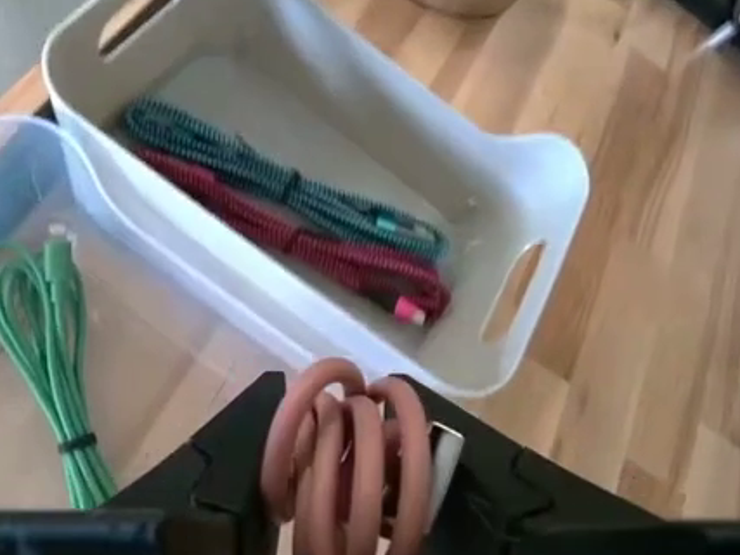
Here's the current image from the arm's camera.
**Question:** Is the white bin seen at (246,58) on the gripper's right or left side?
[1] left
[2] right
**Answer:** 1

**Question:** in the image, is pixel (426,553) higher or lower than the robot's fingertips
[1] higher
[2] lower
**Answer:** 2

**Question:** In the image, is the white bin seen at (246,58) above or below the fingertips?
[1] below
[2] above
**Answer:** 2

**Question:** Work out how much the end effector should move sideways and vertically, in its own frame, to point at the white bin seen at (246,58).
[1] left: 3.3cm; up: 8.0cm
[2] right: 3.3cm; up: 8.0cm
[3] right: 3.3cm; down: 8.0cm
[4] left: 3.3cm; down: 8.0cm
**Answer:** 1

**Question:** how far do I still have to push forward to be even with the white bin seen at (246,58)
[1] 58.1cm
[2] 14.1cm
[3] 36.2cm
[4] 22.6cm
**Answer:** 4

